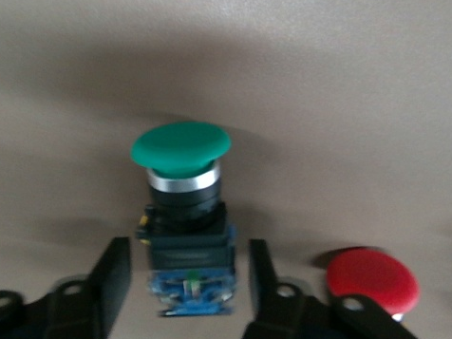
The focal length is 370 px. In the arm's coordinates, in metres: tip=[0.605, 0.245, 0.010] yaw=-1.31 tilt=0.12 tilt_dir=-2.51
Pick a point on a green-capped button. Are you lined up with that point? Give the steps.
Green-capped button: at (178, 150)
Spot straight below the gripper: (191, 259)
Error right in the image ≈ -0.003 m
Error up in the image ≈ 0.055 m
Image right, in the arm's axes = (cos(yaw), sin(yaw)) = (cos(-1.31), sin(-1.31)) = (0.258, -0.966)
Image up, in the arm's axes = (-sin(yaw), cos(yaw)) = (0.966, 0.258)
Move = error right · image right + error up · image up = -0.003 · (0.258, -0.966) + 0.055 · (0.966, 0.258) = (0.052, 0.017) m
Goal = tip + move = (0.605, 0.245) + (0.052, 0.017) = (0.657, 0.262) m
Length of the move = √(0.052² + 0.017²) = 0.055 m
Lined up (within 0.02 m)? 0.055 ≥ 0.02, so no
